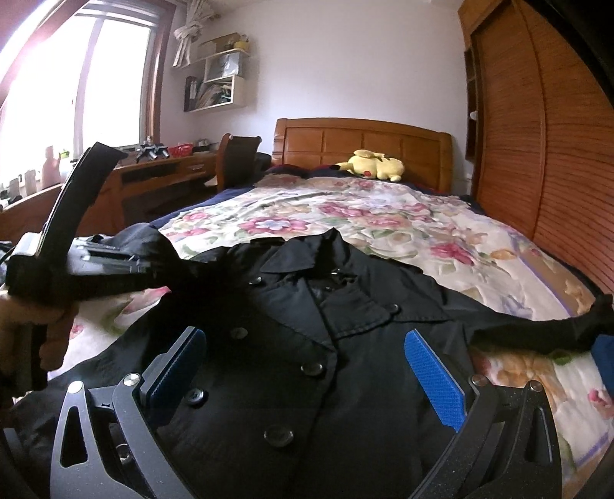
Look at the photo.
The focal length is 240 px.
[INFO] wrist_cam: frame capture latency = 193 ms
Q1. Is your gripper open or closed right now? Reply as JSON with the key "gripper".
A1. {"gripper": "open"}

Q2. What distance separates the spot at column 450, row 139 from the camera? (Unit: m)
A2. ~1.423 meters

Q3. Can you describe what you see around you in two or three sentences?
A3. I'm in a bedroom, looking across a bed with a dark buttoned garment spread out on it. A desk stands by a bright window on the left, and a tall wooden wardrobe is on the right. At the left edge, a hand is holding a black device.

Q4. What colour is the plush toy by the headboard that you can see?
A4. The plush toy is yellow.

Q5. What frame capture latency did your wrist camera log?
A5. 193 ms

